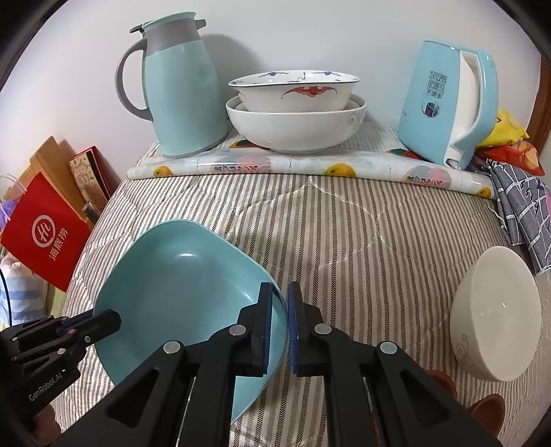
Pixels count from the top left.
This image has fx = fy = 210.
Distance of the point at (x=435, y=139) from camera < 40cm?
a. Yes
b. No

a

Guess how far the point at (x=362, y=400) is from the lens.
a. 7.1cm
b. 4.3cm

b

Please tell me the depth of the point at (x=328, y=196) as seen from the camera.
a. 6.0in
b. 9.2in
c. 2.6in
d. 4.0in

b

